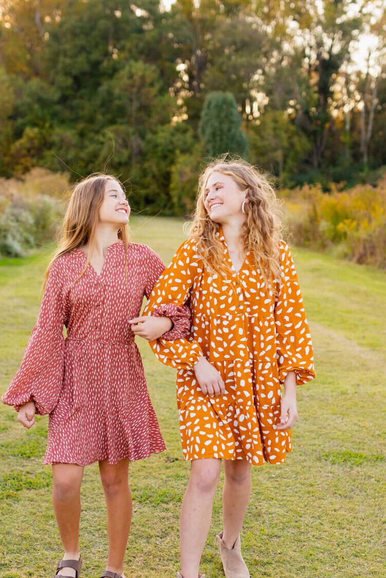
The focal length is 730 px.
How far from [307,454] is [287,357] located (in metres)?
1.63

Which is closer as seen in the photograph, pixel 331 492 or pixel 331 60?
pixel 331 492

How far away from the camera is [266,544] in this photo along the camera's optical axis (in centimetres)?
310

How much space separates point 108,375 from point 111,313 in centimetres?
22

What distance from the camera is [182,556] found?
99.9 inches

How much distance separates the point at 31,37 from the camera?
1529 inches

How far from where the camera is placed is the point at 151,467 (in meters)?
4.03

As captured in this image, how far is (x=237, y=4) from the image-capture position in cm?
3740

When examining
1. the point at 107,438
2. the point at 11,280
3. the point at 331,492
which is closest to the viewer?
the point at 107,438

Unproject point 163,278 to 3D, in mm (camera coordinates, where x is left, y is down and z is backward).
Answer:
(110, -38, -2700)

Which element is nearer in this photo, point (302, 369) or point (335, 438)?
point (302, 369)

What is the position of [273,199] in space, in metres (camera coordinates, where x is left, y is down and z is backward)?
(-0.32, -0.36, -2.96)

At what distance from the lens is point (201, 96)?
118 ft

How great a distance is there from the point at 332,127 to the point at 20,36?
1697 centimetres

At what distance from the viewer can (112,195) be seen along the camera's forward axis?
107 inches

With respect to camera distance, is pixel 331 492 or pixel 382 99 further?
pixel 382 99

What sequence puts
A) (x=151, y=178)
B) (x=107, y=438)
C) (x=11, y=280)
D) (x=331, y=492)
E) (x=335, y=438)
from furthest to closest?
(x=151, y=178), (x=11, y=280), (x=335, y=438), (x=331, y=492), (x=107, y=438)

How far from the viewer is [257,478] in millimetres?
3854

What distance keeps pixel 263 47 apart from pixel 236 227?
34896 millimetres

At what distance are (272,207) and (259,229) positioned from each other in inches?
5.6

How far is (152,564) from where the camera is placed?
9.66 ft

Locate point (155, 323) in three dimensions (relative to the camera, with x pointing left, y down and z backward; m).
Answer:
(0.13, 0.12, -2.57)

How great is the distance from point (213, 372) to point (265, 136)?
32358 mm
